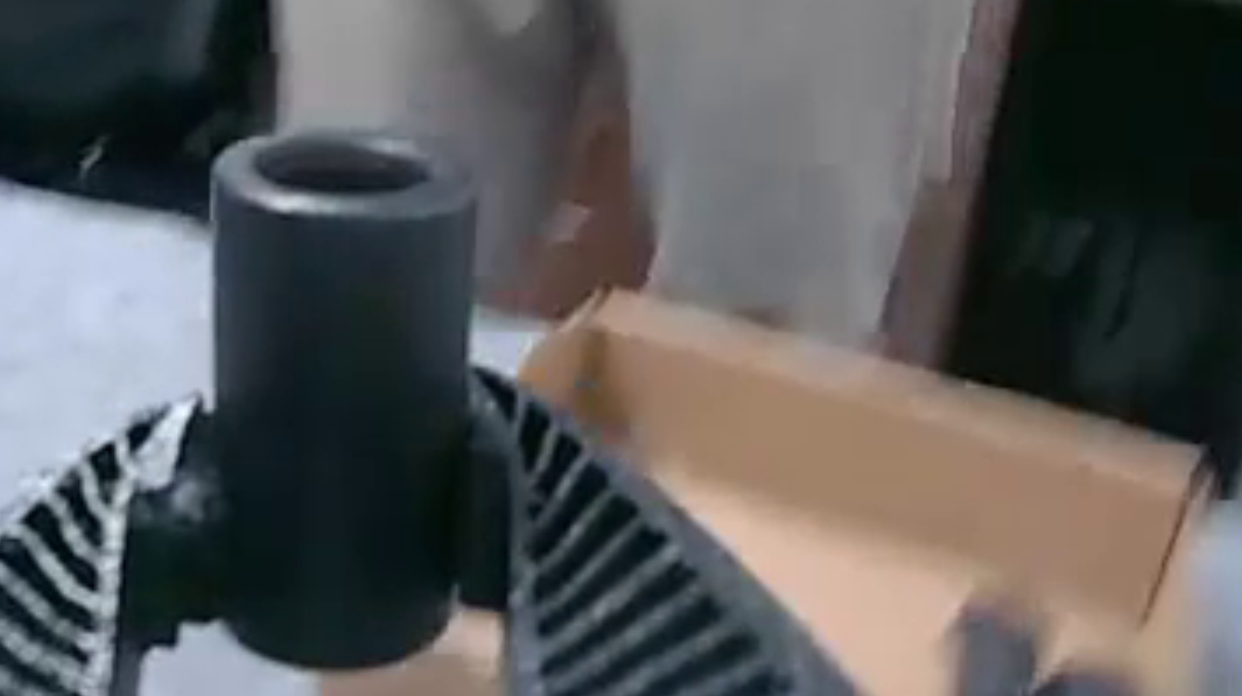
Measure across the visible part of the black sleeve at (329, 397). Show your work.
Real size ~ 1.9 cm
Opposite edges: (208, 396), (466, 400)
Apparent size = sqrt((466 - 208)**2 + (400 - 396)**2) = 258 px
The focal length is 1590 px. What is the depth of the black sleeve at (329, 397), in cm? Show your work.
Distance = focal length * real size / apparent size = 1590 * 1.9 / 258 = 11.7 cm
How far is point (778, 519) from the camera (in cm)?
40.2
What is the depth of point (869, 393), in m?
0.397
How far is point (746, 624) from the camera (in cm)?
9.8
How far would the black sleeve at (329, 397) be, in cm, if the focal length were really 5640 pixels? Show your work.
Distance = focal length * real size / apparent size = 5640 * 1.9 / 258 = 41.5 cm
